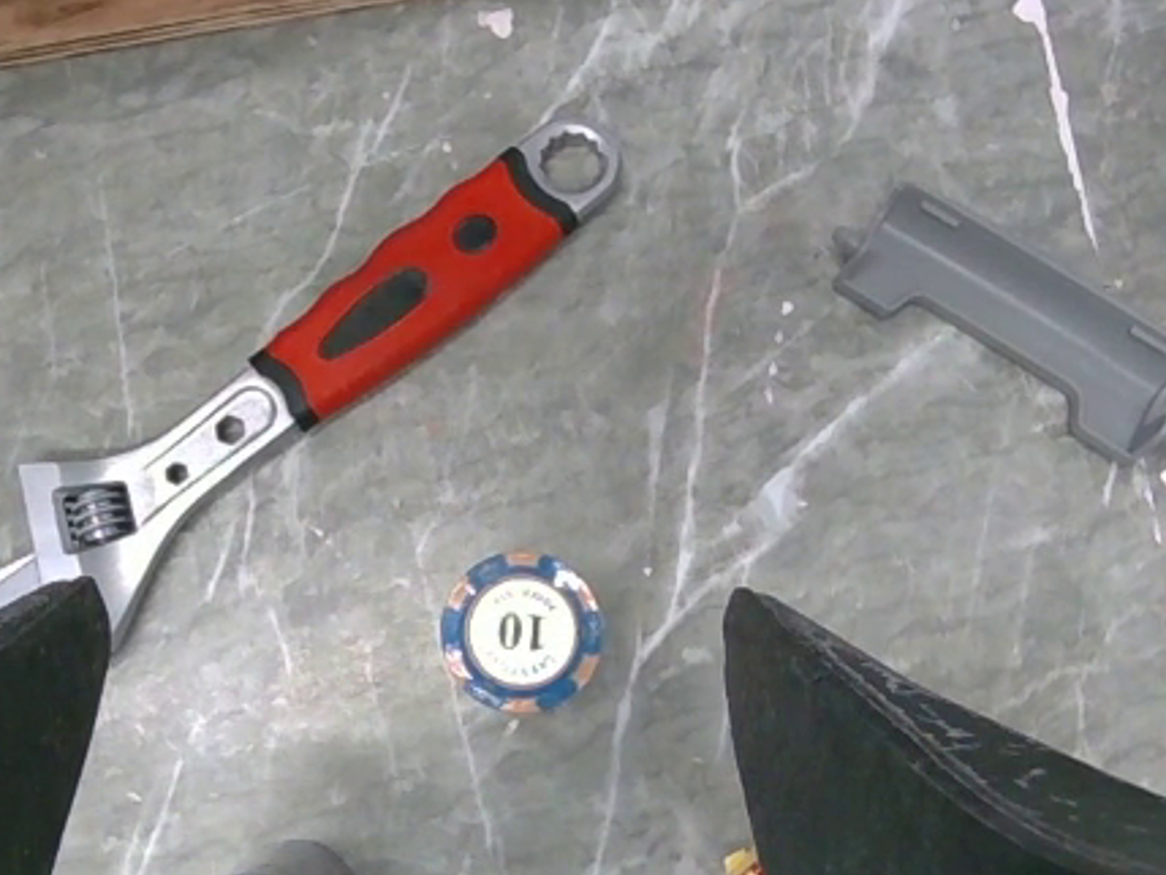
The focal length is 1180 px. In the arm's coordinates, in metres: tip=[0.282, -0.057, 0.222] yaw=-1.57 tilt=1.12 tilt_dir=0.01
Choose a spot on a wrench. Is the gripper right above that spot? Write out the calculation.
Wrench: at (110, 501)
Spot straight below the gripper: (449, 694)
Offset right in the picture ≈ -0.104 m
Offset up in the picture ≈ 0.056 m
Picture right, in the arm's axes = (cos(yaw), sin(yaw)) = (cos(-1.57), sin(-1.57)) = (0.001, -1.000)
Picture up, in the arm's axes = (-sin(yaw), cos(yaw)) = (1.000, 0.001)
Move = offset right × picture right + offset up × picture up = -0.104 × (0.001, -1.000) + 0.056 × (1.000, 0.001) = (0.056, 0.104) m
New position = tip + move = (0.282, -0.057) + (0.056, 0.104) = (0.338, 0.047) m
Distance to move = √(0.056² + 0.104²) = 0.118 m
Lined up (within 0.02 m)? 0.118 ≥ 0.02, so no
